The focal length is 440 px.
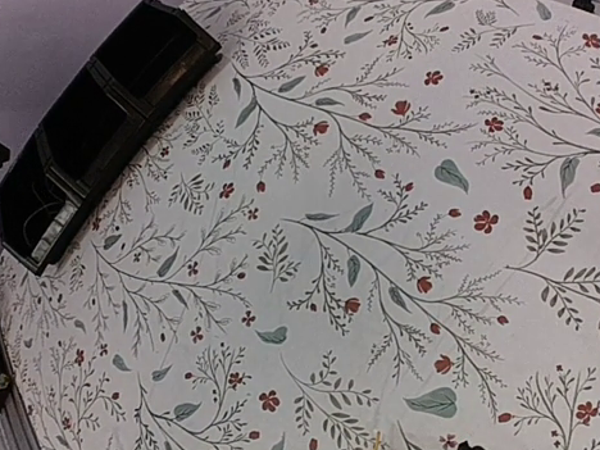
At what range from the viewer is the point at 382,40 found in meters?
0.395

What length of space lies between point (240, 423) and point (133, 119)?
0.352 m

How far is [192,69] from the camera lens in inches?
19.00

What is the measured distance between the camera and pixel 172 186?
45.3 centimetres

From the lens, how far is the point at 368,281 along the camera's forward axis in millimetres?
304

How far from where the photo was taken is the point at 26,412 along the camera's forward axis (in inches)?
17.67

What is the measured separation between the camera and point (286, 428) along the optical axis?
0.945 ft

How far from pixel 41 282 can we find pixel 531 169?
58.7cm

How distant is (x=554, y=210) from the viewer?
0.258 meters

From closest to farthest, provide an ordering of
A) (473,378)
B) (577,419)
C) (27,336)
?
1. (577,419)
2. (473,378)
3. (27,336)

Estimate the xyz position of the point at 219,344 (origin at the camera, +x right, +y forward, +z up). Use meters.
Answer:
(-0.066, 0.345, -0.097)

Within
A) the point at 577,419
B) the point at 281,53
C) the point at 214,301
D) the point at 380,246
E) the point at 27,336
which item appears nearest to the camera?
the point at 577,419

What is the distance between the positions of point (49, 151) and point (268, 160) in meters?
0.302

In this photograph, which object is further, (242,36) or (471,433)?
(242,36)

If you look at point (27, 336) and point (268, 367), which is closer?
point (268, 367)

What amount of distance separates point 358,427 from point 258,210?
0.655 feet

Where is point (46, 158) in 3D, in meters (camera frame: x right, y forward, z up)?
(-0.316, 0.481, 0.086)

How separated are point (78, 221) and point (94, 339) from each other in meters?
0.158

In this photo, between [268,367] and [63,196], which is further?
[63,196]

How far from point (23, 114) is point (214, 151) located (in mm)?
437

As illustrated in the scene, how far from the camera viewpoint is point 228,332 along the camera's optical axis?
13.57 inches

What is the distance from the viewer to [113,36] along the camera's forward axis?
1.776 feet

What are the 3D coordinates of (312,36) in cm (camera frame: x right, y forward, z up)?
(1.1, 44.7, 20.5)
